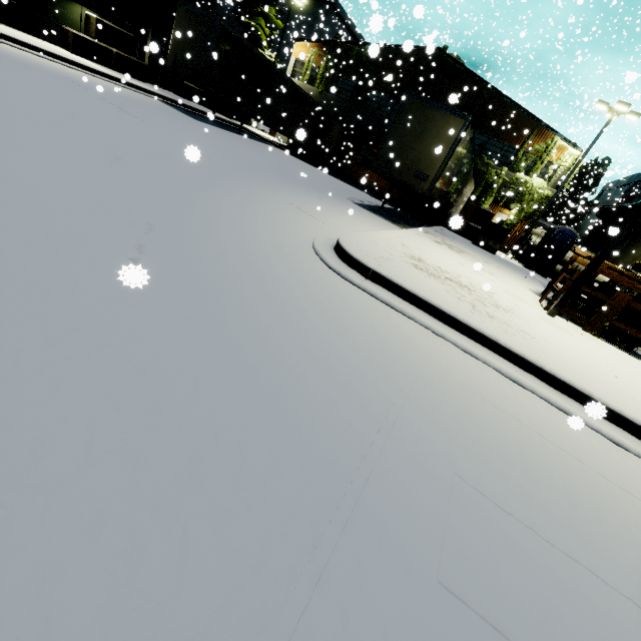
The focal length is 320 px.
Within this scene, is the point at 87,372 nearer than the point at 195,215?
Yes

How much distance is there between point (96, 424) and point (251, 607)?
1098 mm

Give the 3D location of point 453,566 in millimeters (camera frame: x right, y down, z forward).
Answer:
(712, 1320, 1721)

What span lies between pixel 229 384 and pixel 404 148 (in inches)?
496

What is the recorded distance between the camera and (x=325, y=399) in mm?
2439

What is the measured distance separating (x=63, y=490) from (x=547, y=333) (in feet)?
24.3

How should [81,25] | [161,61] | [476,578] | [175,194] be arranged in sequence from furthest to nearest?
[81,25]
[161,61]
[175,194]
[476,578]

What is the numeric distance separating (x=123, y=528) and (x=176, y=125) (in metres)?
13.6

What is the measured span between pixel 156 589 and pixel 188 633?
7.4 inches

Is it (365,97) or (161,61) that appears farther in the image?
(365,97)

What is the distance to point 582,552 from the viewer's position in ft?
7.15

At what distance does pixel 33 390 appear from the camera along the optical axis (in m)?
1.61

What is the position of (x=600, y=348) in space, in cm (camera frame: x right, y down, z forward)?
(624, 61, 714)

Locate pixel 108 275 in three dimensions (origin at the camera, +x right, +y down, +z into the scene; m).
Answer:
(-1.75, -0.37, 2.64)

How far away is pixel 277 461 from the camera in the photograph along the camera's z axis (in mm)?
1843

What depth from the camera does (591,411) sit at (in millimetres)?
2488

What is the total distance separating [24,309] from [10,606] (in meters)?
1.64

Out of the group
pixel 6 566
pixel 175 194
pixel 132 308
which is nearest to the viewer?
pixel 6 566

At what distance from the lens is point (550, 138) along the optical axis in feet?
71.1

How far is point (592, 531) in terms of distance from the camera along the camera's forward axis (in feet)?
7.90

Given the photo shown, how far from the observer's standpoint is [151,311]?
248cm

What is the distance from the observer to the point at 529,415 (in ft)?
11.7

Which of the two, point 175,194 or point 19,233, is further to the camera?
point 175,194
